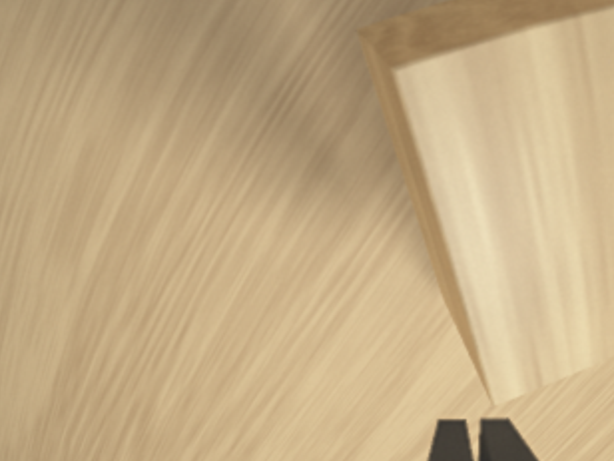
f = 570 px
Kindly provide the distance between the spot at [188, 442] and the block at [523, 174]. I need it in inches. 5.4 in
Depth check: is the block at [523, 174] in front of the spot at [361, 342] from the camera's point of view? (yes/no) yes
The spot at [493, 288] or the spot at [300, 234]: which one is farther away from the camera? the spot at [300, 234]
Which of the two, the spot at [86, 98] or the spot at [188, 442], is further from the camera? the spot at [188, 442]
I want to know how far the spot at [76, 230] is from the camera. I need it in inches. 5.4 in
